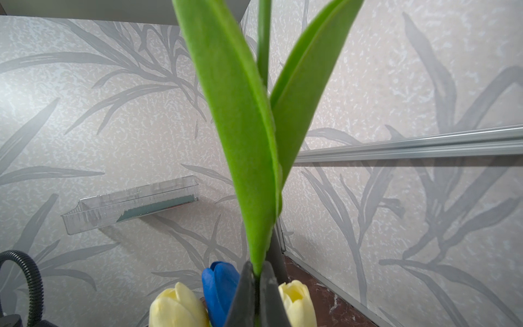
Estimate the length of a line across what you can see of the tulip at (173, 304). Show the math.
Physical size ~ 3.7 cm
Opposite edges: (151, 304), (202, 304)
Apparent size = 202 - 151 = 51 px
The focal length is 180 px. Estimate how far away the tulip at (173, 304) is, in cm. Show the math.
Distance = focal length * physical size / apparent size = 180 * 3.7 / 51 = 13.1 cm
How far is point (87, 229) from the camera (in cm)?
50.4
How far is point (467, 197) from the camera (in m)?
0.283
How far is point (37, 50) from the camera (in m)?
0.547
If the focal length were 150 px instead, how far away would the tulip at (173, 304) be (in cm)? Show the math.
Distance = focal length * physical size / apparent size = 150 * 3.7 / 51 = 10.9 cm
